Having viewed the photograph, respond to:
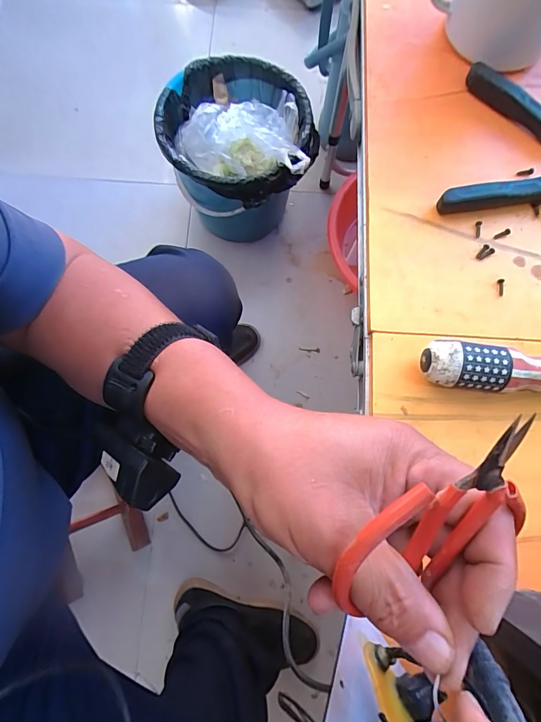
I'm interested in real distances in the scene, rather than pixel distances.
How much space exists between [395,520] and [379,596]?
0.034m

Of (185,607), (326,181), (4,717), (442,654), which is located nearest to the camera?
(442,654)

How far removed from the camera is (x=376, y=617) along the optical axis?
0.463 feet

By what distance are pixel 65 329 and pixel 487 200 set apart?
1.090ft

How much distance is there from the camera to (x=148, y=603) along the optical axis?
0.701 meters

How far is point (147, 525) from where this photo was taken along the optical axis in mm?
749

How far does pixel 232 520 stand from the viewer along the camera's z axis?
29.96 inches

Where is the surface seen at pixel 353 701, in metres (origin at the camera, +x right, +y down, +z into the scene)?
(0.038, 0.158, 0.175)

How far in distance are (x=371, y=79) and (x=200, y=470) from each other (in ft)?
2.257

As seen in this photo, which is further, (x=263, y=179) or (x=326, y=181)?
(x=326, y=181)

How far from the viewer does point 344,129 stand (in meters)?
0.729

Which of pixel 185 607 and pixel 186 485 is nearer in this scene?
pixel 185 607

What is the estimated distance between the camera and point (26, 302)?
0.255 meters

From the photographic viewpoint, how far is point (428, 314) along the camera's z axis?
0.940ft

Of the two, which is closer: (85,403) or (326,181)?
(85,403)

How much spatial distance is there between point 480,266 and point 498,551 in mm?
227

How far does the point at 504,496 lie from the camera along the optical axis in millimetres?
138

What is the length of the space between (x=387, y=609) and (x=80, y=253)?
297 mm

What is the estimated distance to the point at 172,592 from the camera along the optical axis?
713 mm

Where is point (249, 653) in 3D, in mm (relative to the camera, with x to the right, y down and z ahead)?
(-31, 433, 557)

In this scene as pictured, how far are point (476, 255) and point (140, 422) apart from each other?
0.922 feet

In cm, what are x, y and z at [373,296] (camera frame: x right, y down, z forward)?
(8.1, -5.0, 29.5)

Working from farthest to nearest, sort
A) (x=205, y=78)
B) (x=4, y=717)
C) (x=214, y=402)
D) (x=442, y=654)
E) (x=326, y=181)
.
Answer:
(x=326, y=181) > (x=205, y=78) > (x=4, y=717) > (x=214, y=402) > (x=442, y=654)
